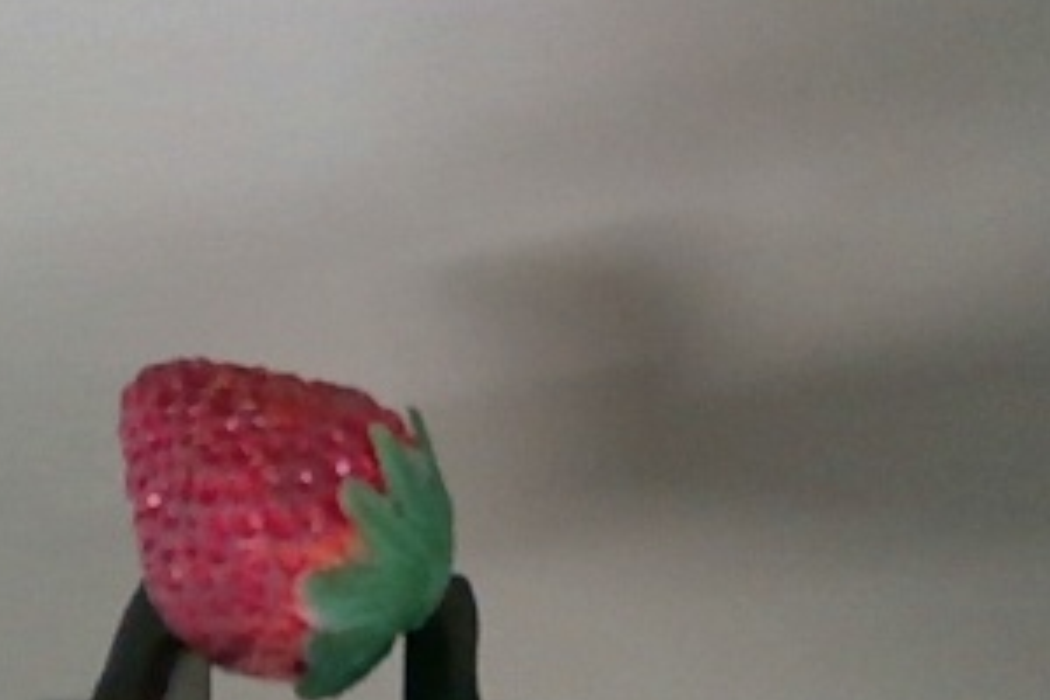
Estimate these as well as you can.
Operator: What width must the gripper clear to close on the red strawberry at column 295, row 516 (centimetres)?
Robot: It measures about 3.4cm.
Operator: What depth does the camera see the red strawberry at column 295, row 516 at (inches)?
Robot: Roughly 5.5in.
